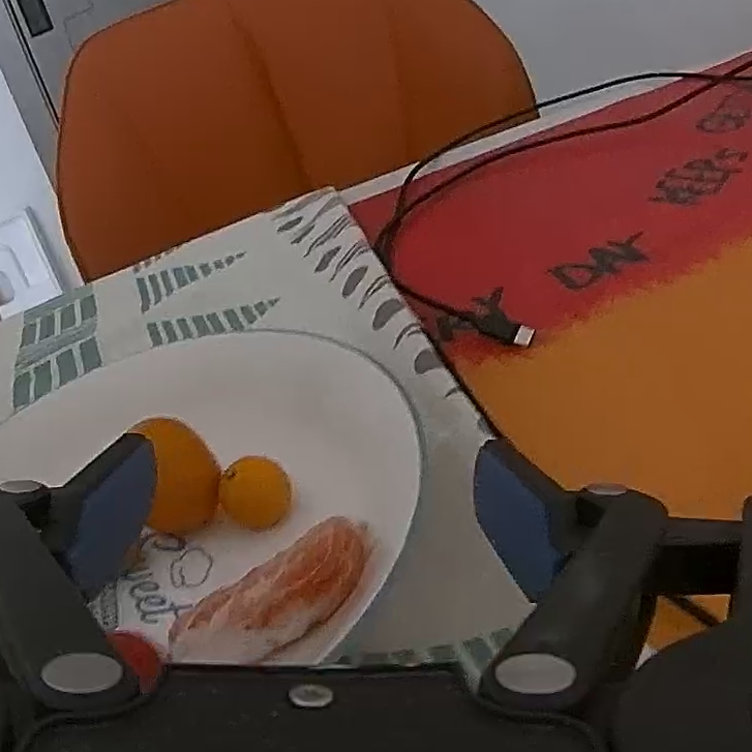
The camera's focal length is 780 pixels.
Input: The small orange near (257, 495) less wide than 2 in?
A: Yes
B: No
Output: A: Yes
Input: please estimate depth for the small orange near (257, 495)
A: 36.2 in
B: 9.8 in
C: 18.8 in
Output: B: 9.8 in
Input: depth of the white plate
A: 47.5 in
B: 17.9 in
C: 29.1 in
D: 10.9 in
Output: D: 10.9 in
